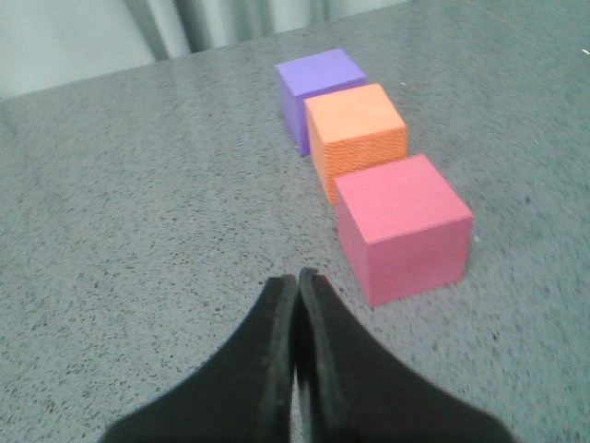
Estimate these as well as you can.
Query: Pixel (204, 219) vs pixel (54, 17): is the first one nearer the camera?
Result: yes
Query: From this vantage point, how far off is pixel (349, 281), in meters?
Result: 0.290m
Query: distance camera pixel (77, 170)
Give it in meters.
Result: 0.431m
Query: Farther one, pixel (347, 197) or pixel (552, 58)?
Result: pixel (552, 58)
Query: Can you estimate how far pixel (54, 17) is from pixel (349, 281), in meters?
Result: 0.473m
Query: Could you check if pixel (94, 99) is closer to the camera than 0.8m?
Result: yes
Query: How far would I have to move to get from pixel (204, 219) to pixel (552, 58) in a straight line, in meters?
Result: 0.379m
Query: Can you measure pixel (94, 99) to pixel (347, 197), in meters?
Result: 0.398m
